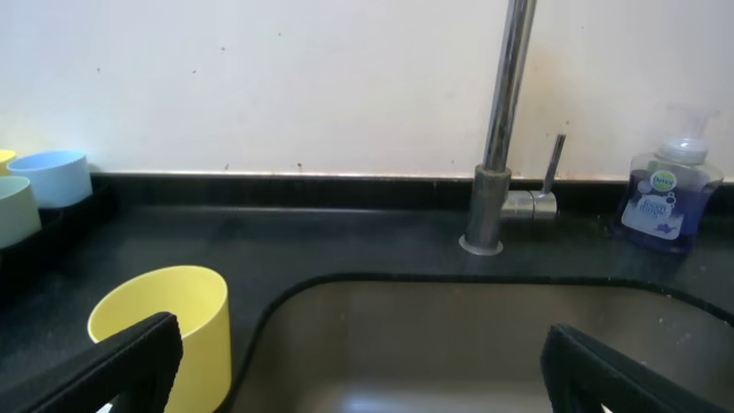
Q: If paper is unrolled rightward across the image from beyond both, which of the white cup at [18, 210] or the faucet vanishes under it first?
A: The white cup.
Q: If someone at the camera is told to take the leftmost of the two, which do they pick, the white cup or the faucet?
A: The white cup.
